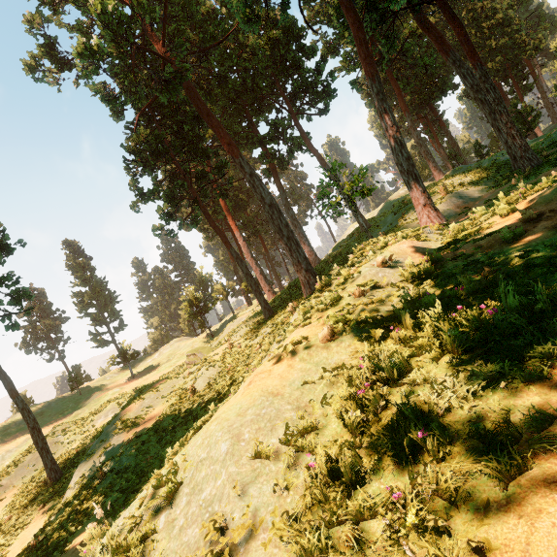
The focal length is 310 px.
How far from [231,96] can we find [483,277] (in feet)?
100

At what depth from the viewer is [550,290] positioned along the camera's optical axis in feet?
12.1

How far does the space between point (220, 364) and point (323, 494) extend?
57.5 ft

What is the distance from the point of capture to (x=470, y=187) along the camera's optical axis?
77.5 feet

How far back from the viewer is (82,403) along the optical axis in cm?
3879

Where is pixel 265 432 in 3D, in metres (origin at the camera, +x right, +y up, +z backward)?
(-0.16, -1.82, -3.72)

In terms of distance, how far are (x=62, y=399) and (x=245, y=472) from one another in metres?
51.5

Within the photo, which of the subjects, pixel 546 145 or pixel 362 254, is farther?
pixel 546 145

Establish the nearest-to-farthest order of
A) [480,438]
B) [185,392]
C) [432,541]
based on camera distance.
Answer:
1. [432,541]
2. [480,438]
3. [185,392]

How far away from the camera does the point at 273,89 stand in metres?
34.4

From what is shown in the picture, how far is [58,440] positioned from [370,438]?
114ft

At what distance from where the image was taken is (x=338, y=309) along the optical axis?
22.0 feet

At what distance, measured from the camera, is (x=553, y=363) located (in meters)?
2.74

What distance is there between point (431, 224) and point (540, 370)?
37.9 feet

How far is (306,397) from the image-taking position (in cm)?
424

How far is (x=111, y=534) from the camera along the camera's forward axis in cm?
377

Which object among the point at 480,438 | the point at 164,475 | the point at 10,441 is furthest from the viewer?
the point at 10,441

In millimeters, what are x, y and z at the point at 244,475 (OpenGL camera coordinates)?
(-365, -2079, -3324)

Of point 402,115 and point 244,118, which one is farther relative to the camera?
point 402,115

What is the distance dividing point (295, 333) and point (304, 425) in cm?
297

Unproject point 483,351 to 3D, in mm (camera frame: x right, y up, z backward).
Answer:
(2192, -779, -3338)

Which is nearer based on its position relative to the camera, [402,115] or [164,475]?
[164,475]

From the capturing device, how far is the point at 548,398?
2.46 meters
